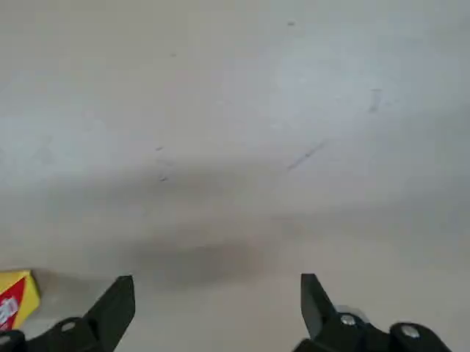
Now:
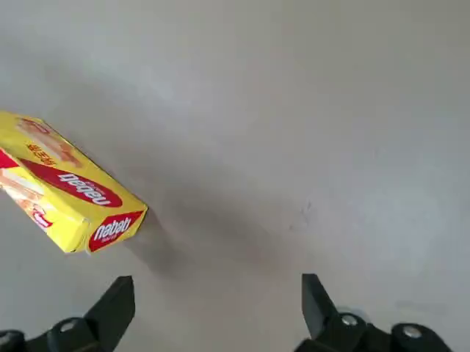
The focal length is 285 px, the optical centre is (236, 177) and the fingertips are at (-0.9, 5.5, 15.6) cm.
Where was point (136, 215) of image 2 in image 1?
[19, 288]
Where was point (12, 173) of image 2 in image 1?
out of view
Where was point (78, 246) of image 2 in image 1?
out of view
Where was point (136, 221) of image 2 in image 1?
[25, 293]
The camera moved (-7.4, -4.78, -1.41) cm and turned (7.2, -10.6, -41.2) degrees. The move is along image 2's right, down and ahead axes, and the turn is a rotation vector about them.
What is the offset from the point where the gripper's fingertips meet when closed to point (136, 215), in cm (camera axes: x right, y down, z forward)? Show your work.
In image 1: (19, 288)
Lens distortion: small
Without the rotation = (19, 288) rotated by (-7.2, 10.6, 41.2) degrees = (59, 172)
Disparity in x = 59 - 136 = -77 px
Pixels from centre = 59 - 236 = -177 px
Depth = (focal length * move right - pixels from centre * move ahead) / disparity = (285 * (-7.4) - (-177) * (-1.41)) / (-77) = (-2109 - 249.57) / (-77) = -2358.57 / (-77) = 30.6 cm
Right of the camera = (x - centre x) * depth / focal length = (136 - 236) * 30.6 / 285 = -10.7 cm
Down from the camera = (y - centre y) * depth / focal length = (215 - 177) * 30.6 / 285 = 4.1 cm
From the fingertips = (right, down, depth) - fingertips = (-10.7, 4.1, 30.6) - (-0.9, 5.5, 15.6) = (-9.8, -1.4, 15.0) cm
Between the fingers? no
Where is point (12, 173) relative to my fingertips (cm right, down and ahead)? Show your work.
In image 1: out of view, so can't triangulate
Depth: about 25.3 cm
Right of the camera: about -20.1 cm
Down from the camera: about -0.4 cm
From the fingertips = (right, down, depth) - fingertips = (-20.1, -0.4, 25.3) - (-0.9, 5.5, 15.6) = (-19.2, -5.9, 9.7) cm
Between the fingers? no
